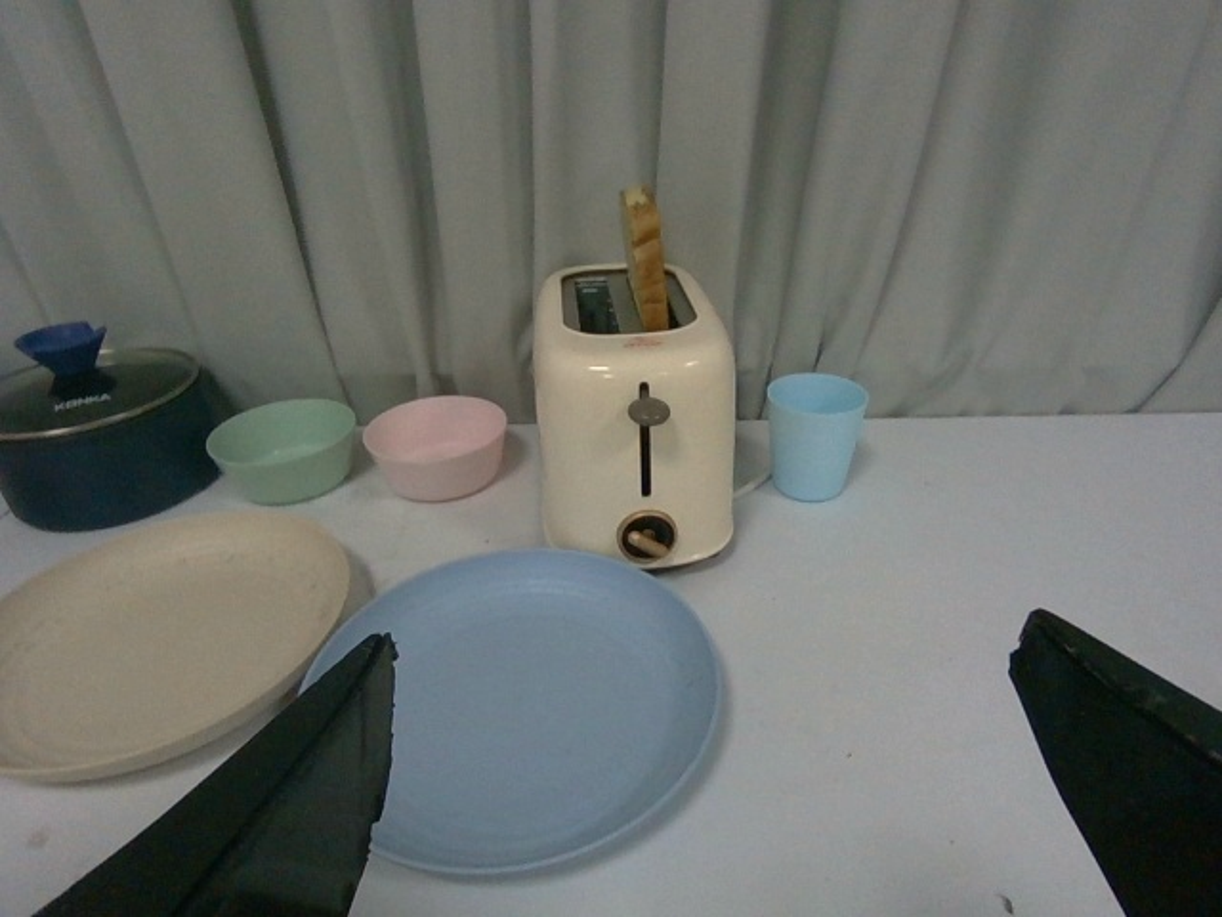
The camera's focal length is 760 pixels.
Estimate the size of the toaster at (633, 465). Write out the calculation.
True span ≈ 18.1 cm
Edge pixels: (633, 304), (633, 564)
Span in pixels = 564 − 304 = 260 px
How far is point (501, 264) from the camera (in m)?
0.62
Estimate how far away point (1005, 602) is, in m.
0.50
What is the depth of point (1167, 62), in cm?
53.9
